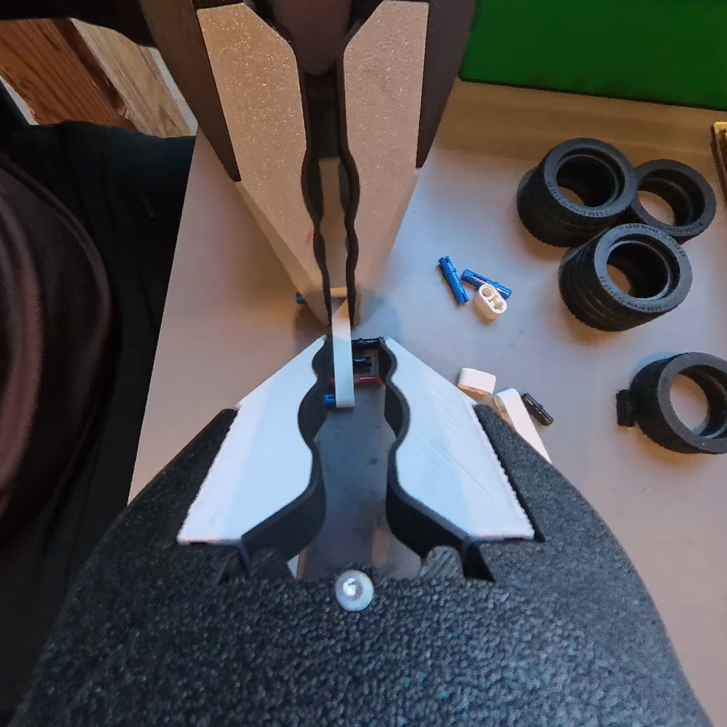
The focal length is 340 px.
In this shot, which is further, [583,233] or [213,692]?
[583,233]

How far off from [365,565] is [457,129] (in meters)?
0.218

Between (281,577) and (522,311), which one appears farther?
(522,311)

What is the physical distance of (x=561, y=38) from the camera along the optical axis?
0.550ft

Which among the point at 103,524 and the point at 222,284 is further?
the point at 103,524

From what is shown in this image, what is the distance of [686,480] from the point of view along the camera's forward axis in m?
0.146

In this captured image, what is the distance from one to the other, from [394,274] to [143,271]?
8.82 inches

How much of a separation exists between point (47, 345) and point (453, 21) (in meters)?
0.256

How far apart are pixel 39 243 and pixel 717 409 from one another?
0.379 metres

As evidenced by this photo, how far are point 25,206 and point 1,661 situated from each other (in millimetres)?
276

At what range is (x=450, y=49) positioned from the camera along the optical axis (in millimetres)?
104

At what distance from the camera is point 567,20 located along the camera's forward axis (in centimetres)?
16.1

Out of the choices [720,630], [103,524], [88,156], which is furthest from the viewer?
[88,156]

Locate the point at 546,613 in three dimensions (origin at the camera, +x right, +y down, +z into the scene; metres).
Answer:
(0.027, 0.037, 0.049)

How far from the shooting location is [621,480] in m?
0.145

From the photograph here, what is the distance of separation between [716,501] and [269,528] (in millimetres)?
189

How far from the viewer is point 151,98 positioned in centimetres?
69.5

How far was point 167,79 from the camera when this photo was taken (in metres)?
0.963

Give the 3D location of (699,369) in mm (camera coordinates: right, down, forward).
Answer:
(144, 3, 148)

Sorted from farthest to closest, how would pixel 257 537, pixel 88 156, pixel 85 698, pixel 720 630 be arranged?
pixel 88 156 → pixel 720 630 → pixel 257 537 → pixel 85 698

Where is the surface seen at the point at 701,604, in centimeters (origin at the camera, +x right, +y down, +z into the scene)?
(13.5, 9.7, 13.4)

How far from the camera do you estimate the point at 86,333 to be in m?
0.226

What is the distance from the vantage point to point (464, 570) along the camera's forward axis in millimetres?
64
